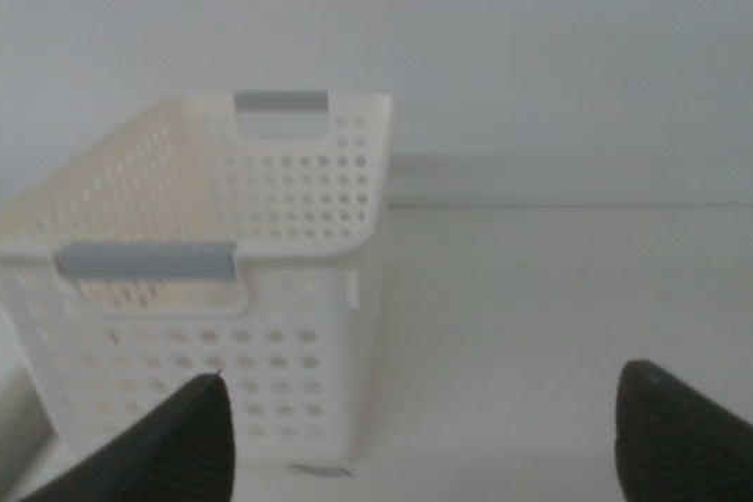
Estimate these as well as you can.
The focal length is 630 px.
**Question:** What is the distance that the fingertips are from the grey handle strip @ (89, 260) (inches)? Answer in a sentence.
**Answer:** From the end effector fingertips to the grey handle strip @ (89, 260) it is 8 inches.

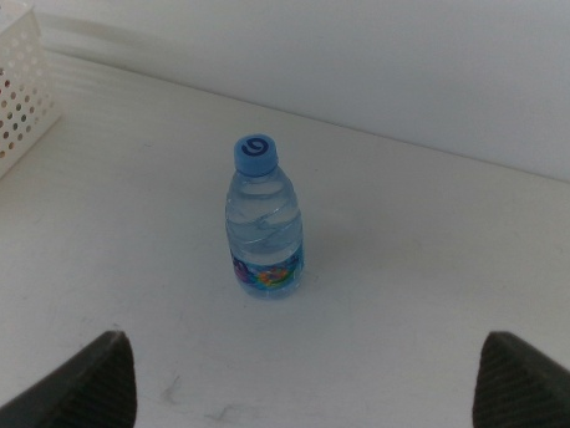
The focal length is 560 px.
**Question:** What is the distance that the fingertips are from the bottle (inches)? Answer in a sentence.
**Answer:** From the end effector fingertips to the bottle it is 13 inches.

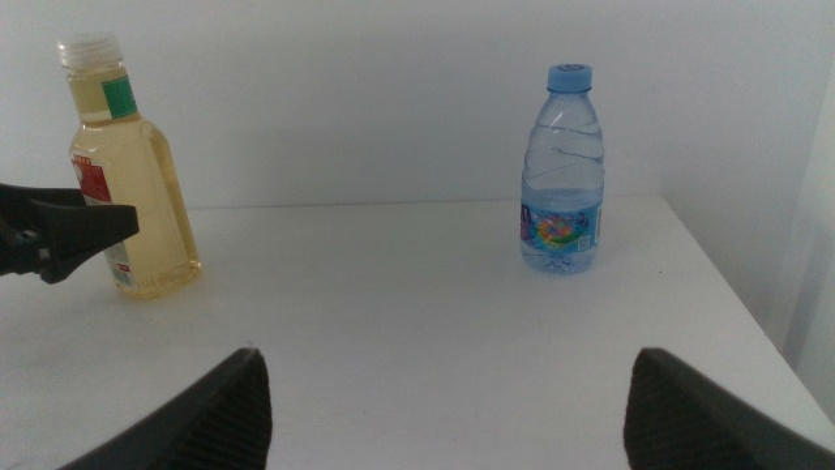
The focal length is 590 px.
**Question:** What is the distance that the fingertips are from the bottle @ (120, 154) (inches)? Answer in a sentence.
**Answer:** From the end effector fingertips to the bottle @ (120, 154) it is 16 inches.

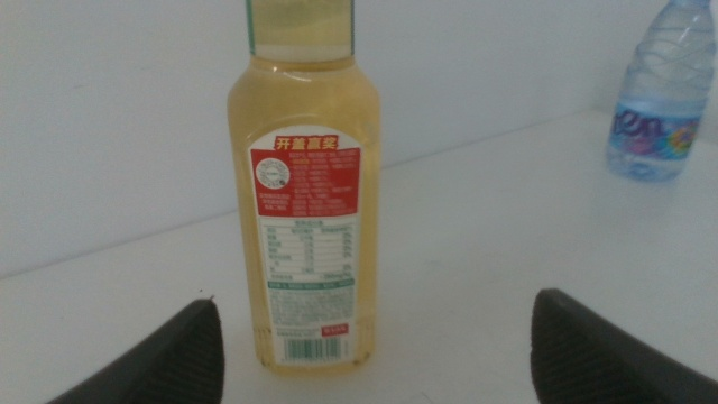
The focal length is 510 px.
**Question:** What is the distance that the fingertips are from the bottle @ (669, 72) (inches)? Answer in a sentence.
**Answer:** From the end effector fingertips to the bottle @ (669, 72) it is 15 inches.

